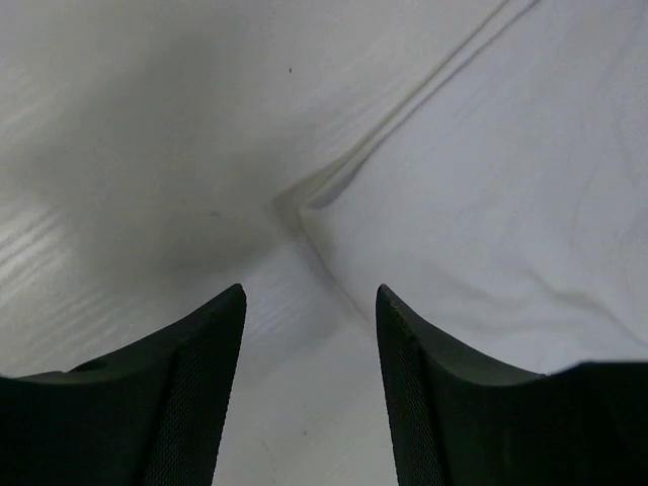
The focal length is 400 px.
(1) depth from camera for the spot at [2, 361]
Solution: ~140 millimetres
(2) depth from camera for the spot at [374, 251]
Solution: ~194 millimetres
(3) depth from camera for the spot at [65, 29]
Solution: ~125 millimetres
(4) depth from camera for the spot at [32, 322]
Solution: ~141 millimetres
